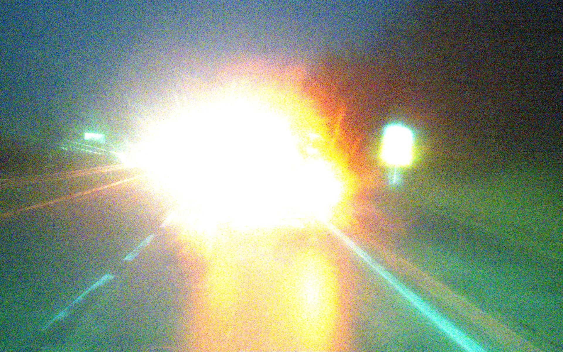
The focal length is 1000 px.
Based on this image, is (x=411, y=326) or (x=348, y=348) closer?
(x=348, y=348)

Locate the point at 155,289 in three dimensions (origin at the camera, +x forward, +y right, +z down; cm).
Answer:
(1105, -137, 128)

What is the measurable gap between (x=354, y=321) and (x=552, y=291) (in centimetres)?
232

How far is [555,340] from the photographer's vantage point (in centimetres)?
775

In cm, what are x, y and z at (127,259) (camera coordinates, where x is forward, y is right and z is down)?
(1414, -213, 122)

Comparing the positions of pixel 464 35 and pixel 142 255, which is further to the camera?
pixel 464 35

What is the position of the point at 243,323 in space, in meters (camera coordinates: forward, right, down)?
(8.90, -0.32, 1.33)

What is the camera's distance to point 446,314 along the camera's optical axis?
9664 mm

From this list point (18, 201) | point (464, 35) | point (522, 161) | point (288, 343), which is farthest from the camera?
point (464, 35)

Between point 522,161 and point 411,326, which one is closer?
point 411,326

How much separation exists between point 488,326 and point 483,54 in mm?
30869

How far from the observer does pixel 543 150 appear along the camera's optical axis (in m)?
30.3

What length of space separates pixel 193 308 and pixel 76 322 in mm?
1586

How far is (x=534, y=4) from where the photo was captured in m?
31.7

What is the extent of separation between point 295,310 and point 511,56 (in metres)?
28.6

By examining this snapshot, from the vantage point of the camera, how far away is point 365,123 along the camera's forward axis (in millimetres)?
40159

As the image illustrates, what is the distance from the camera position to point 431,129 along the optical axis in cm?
3988

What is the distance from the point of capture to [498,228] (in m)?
19.5

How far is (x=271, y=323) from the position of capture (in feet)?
28.7

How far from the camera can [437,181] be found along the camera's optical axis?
39.8 meters

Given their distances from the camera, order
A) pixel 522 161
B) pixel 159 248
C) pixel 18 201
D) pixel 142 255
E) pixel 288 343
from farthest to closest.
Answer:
pixel 522 161
pixel 18 201
pixel 159 248
pixel 142 255
pixel 288 343

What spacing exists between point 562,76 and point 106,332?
79.8ft

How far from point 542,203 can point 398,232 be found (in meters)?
17.4
